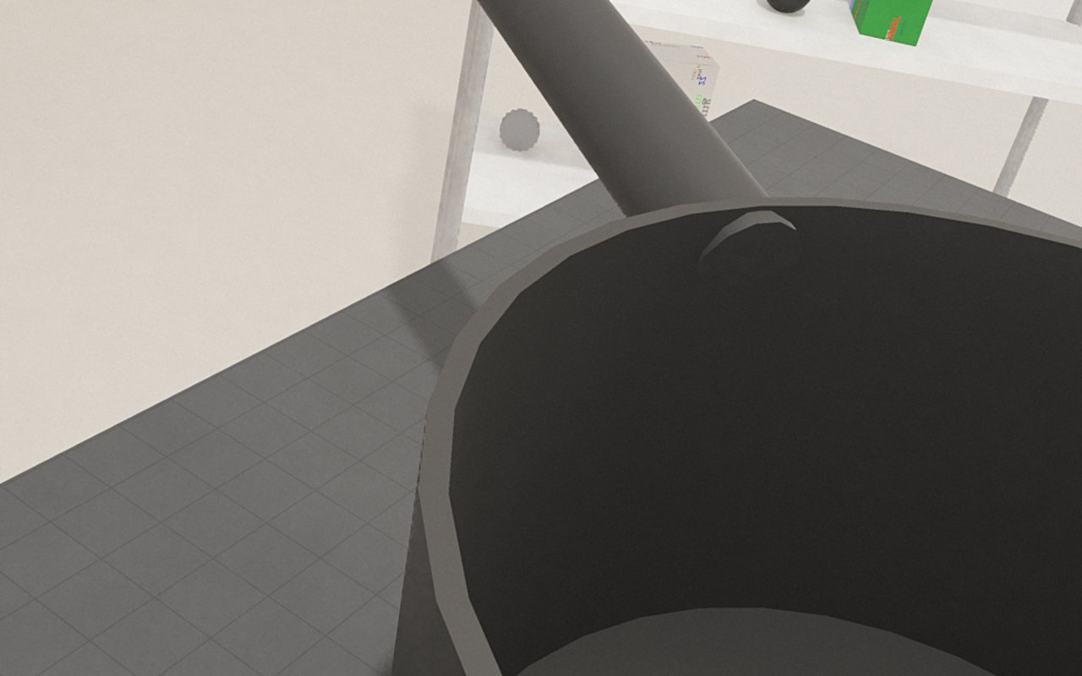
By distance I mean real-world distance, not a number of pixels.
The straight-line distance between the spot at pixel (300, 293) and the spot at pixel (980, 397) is 188.6 centimeters.
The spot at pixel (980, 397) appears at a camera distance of 22.1 centimeters.
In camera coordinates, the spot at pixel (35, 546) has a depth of 23.1 centimeters.
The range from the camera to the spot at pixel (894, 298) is 21.2 centimeters.
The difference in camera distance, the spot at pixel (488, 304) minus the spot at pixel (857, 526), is -8.6 centimeters.
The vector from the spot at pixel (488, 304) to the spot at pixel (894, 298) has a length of 9.1 centimeters.
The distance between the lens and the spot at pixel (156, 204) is 220.6 centimeters.
